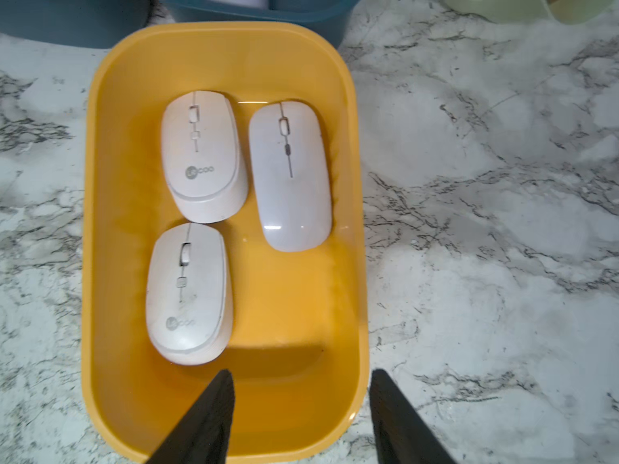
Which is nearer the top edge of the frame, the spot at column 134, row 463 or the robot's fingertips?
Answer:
the robot's fingertips
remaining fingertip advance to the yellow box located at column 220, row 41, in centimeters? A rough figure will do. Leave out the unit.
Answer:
14
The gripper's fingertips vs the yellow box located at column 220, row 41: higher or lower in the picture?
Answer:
lower
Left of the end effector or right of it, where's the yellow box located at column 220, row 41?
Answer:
left
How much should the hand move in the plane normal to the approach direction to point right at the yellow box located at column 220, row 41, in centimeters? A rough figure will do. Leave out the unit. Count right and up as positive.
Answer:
(-6, 11)
